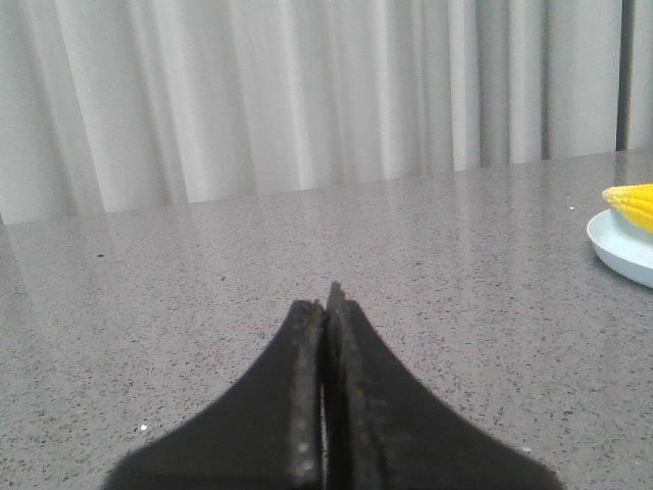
From the viewpoint of this photo, the surface at <252, 155> is 75.6 centimetres away.
The surface at <252, 155> lies at a distance from the surface at <357, 299> of about 42.8 centimetres.
From where the picture was taken, the surface at <601, 395> is about 25.1 centimetres away.
The z-distance from the camera to the surface at <357, 299> is 38.4 centimetres.
Comparing the surface at <609, 266> and the surface at <140, 413>, the more distant object is the surface at <609, 266>.
The estimated depth of the surface at <558, 387> from the camera is 26.1 centimetres.
Along the camera's viewing axis, the surface at <495, 21> is 72.3 centimetres out.
The direct distance between the surface at <140, 413> and the surface at <601, 395> works out to 24.4 centimetres.
